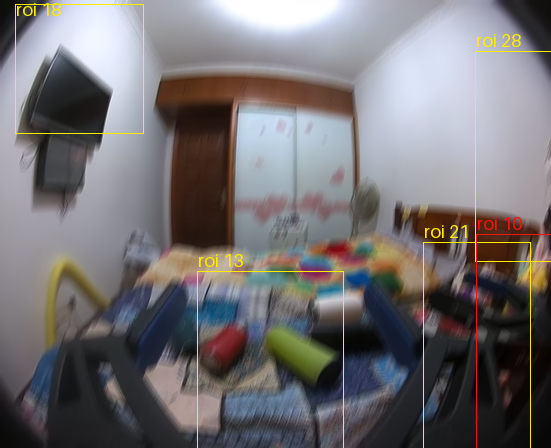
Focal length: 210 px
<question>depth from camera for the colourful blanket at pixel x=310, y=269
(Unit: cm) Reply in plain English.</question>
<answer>I'd say 104 centimetres.</answer>
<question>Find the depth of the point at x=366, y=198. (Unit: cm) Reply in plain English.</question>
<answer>Approximately 199 centimetres.</answer>
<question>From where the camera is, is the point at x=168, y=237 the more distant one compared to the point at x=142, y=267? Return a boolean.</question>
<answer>true</answer>
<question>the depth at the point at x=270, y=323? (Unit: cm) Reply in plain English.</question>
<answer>54 centimetres, roughly.</answer>
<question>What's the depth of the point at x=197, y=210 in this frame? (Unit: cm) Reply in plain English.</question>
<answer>287 centimetres.</answer>
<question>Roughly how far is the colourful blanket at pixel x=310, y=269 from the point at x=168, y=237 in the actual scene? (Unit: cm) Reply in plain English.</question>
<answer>Roughly 250 centimetres.</answer>
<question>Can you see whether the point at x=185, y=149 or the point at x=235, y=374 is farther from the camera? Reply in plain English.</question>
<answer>The farther one is the point at x=185, y=149.</answer>
